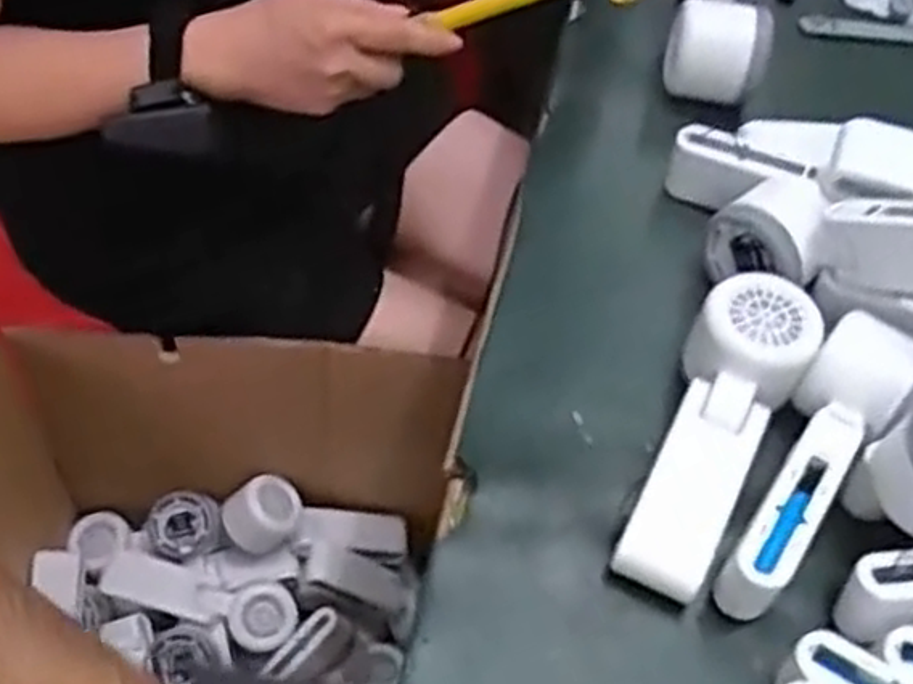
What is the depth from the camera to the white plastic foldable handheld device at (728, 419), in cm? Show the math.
Opposite edges: (784, 278), (636, 584)
Physical span across the view ≈ 16.0 cm
Span in pixels = sqrt((784 - 636)^2 + (584 - 278)^2) = 340 px
Focal length ≈ 1050 px
Depth = focal length * physical span / span in pixels = 1050 * 16.0 / 340 = 49.4 cm
